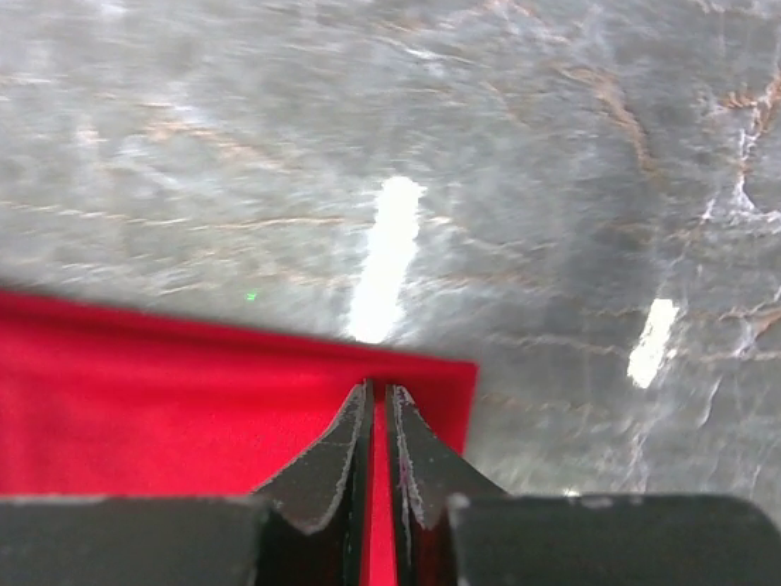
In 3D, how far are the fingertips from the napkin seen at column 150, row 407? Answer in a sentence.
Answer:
The napkin seen at column 150, row 407 is located 9.2 centimeters from the end effector's fingertips.
